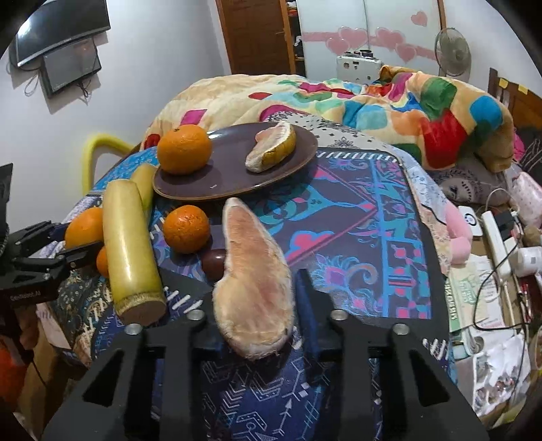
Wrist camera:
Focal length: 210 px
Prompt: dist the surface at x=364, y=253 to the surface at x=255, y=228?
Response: around 7.6 cm

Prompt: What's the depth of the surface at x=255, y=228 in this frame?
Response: around 12.6 cm

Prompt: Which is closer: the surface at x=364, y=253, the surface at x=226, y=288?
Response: the surface at x=226, y=288

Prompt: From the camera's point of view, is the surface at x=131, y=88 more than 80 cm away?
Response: yes

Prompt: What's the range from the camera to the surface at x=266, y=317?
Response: around 8.4 cm

